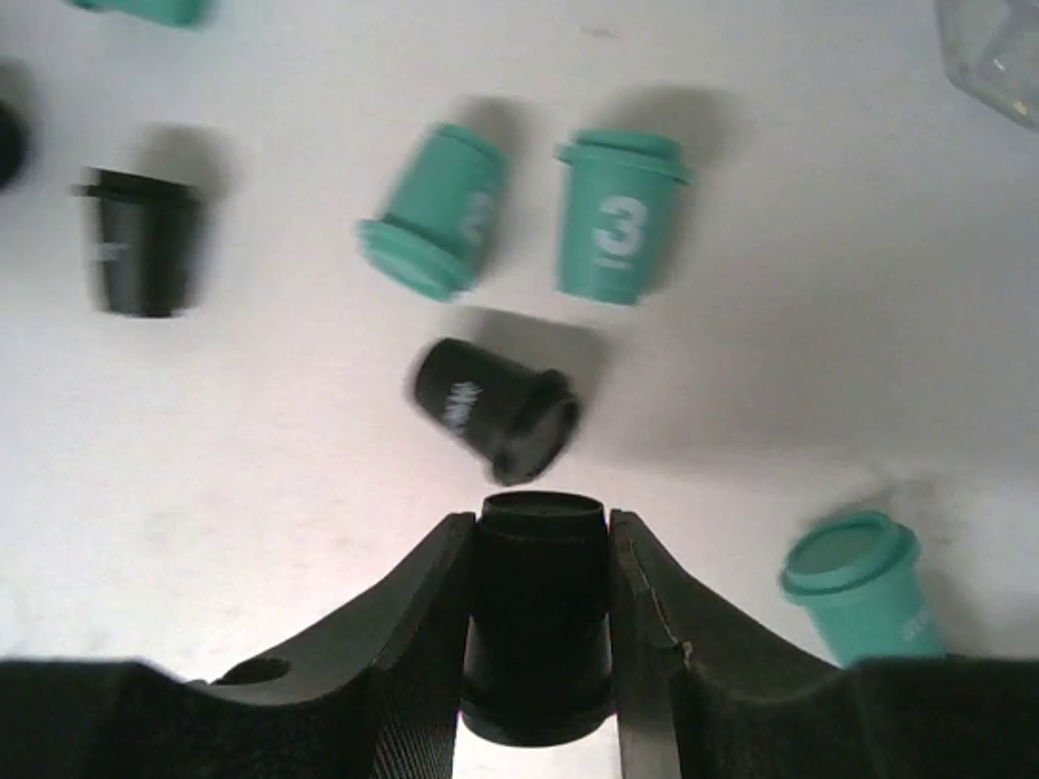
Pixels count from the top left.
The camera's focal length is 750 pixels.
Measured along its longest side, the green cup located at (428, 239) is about 4.6 centimetres.
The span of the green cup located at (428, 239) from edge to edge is 2.8 centimetres.
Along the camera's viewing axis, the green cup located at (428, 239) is 20.3 centimetres out.
